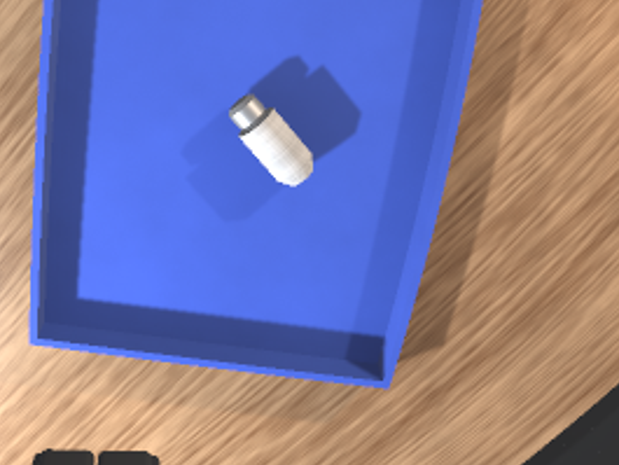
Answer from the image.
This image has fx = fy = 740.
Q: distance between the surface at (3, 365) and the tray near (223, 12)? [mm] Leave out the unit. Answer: 260
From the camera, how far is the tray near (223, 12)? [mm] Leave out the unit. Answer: 376
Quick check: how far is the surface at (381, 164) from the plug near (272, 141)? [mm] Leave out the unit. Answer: 71
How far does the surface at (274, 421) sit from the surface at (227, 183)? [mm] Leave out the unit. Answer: 167
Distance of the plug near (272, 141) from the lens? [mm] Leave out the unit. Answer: 380
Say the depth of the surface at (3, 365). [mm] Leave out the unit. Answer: 437
